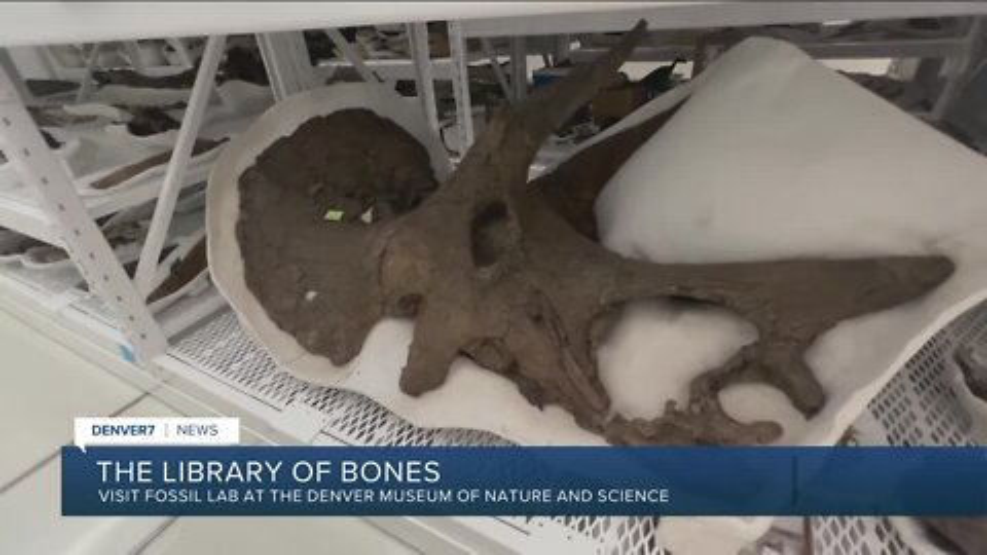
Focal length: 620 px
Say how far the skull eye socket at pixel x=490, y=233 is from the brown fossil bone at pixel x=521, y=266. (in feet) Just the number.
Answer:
0.5
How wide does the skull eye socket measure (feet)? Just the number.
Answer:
0.3
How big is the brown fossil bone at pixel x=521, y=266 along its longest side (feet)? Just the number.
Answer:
5.2
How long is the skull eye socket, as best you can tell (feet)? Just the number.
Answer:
0.5
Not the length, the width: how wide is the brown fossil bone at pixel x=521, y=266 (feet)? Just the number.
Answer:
2.8
